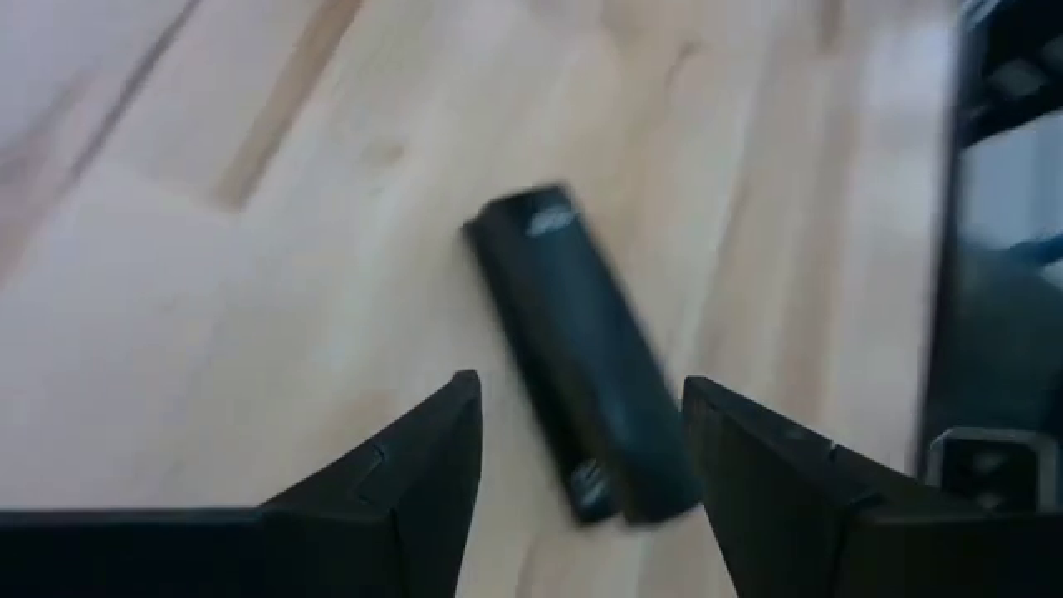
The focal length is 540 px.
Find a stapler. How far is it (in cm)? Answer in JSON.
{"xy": [572, 359], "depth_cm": 15.4}
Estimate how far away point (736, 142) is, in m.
0.26
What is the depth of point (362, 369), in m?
0.17
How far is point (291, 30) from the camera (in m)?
0.18
